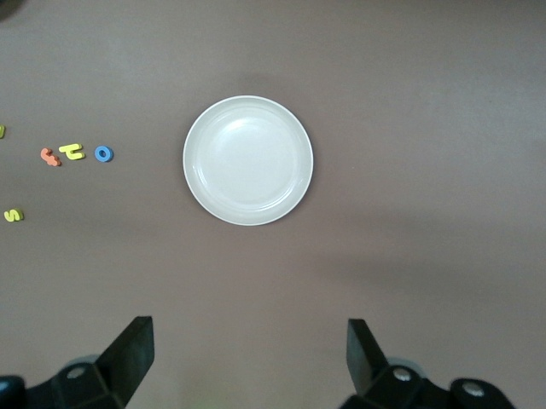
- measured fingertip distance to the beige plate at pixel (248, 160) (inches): 15.1
